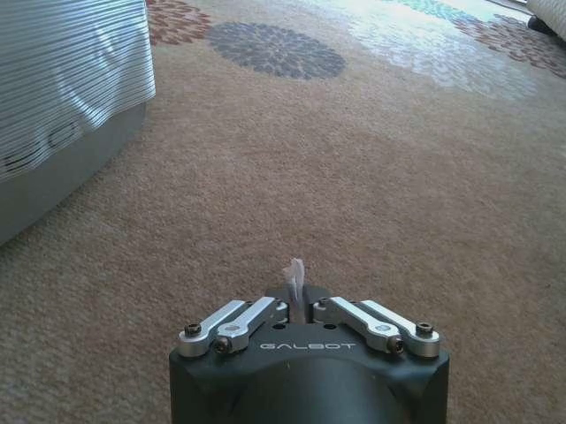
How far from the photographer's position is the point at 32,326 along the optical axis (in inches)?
8.67

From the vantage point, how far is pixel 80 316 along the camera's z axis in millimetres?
231

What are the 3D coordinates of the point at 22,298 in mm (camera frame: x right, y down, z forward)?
(-173, 57, 231)

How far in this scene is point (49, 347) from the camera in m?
0.214

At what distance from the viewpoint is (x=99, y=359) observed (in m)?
0.215

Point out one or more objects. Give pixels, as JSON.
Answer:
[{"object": "tiny white scrap", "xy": [292, 273]}]

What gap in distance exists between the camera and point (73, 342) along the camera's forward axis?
0.720 ft

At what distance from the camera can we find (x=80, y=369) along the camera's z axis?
0.209 meters

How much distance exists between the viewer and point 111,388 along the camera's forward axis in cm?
20.5

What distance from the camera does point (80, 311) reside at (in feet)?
0.767

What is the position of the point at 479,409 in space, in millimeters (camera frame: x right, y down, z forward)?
(137, 133, 233)
